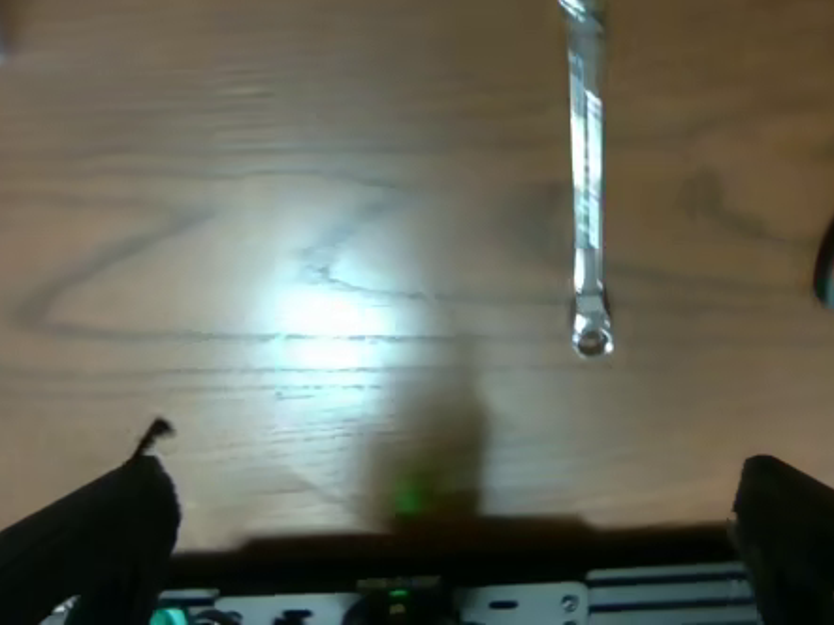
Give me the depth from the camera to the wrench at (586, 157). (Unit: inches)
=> 9.8 inches.
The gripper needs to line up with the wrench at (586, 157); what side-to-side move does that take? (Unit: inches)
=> 2.1 inches right.
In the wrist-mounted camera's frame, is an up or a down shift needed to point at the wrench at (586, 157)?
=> Up.
